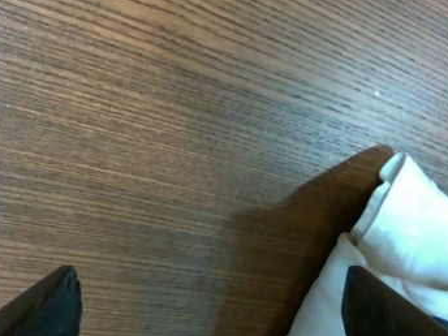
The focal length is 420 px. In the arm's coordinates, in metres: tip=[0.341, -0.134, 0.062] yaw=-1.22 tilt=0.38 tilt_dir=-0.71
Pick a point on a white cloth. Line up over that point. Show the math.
White cloth: at (430, 249)
Spot straight below the gripper: (148, 175)
Error right in the picture ≈ 0.136 m
Error up in the picture ≈ -0.051 m
Picture right, in the arm's axes = (cos(yaw), sin(yaw)) = (cos(-1.22), sin(-1.22)) = (0.344, -0.939)
Picture up, in the arm's axes = (-sin(yaw), cos(yaw)) = (0.939, 0.344)
Move = error right × picture right + error up × picture up = 0.136 × (0.344, -0.939) + (-0.051) × (0.939, 0.344) = (-0.001, -0.145) m
Goal = tip + move = (0.341, -0.134) + (-0.001, -0.145) = (0.340, -0.279) m
Length of the move = √((-0.001)² + (-0.145)²) = 0.145 m
Lined up to begin with (within 0.02 m)? 0.145 ≥ 0.02, so no
